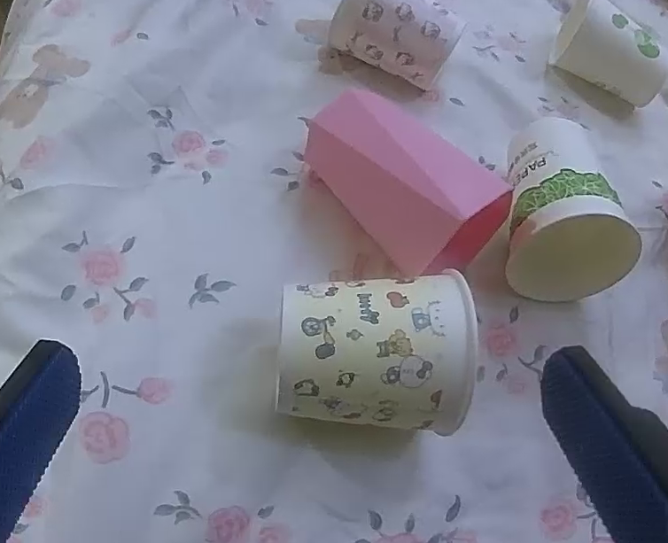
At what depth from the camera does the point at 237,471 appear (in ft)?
0.703

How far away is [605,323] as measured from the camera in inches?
10.98

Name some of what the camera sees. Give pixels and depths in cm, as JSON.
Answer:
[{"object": "cartoon cup", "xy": [376, 355], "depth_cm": 19.4}, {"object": "pink box", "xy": [408, 176], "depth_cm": 23.5}]

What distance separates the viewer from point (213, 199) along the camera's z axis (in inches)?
10.88

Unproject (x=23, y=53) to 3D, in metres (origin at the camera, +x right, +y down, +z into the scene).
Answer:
(-0.198, -0.133, 0.286)

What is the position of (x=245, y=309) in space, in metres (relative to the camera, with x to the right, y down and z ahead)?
(-0.040, 0.018, 0.250)

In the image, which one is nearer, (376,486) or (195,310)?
(376,486)

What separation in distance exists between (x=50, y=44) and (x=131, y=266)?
0.165 m

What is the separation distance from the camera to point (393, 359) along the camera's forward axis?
0.635 ft

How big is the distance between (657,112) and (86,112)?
41.2 cm

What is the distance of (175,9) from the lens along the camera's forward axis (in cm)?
31.7

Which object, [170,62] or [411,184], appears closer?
[411,184]

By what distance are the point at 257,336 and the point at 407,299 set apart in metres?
0.077

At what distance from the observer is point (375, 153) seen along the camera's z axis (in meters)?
0.245

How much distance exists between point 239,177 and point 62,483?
17.9 centimetres

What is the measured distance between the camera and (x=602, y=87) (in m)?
0.358

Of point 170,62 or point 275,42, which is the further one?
point 275,42

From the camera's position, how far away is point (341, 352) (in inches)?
7.62
